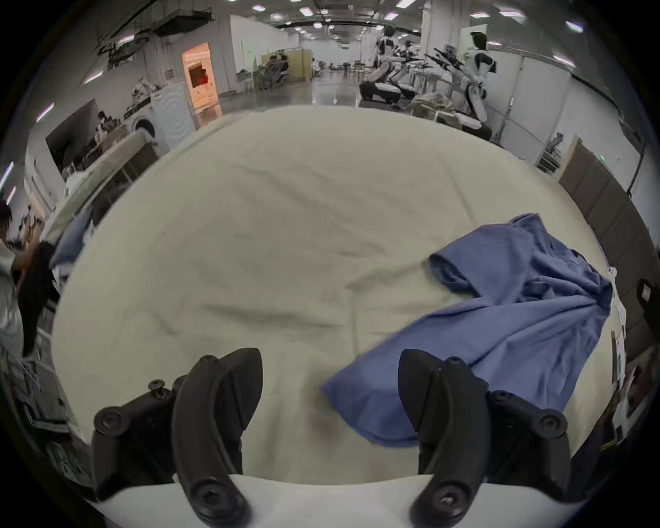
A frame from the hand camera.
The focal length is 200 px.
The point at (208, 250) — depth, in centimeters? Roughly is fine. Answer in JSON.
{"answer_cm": 21}
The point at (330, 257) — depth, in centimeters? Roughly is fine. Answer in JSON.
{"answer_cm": 21}
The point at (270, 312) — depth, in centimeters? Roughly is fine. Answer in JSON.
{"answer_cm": 17}
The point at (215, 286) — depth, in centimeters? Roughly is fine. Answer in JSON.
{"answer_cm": 19}
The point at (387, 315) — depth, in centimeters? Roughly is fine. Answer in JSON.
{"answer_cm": 17}
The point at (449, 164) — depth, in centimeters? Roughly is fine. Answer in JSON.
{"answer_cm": 35}
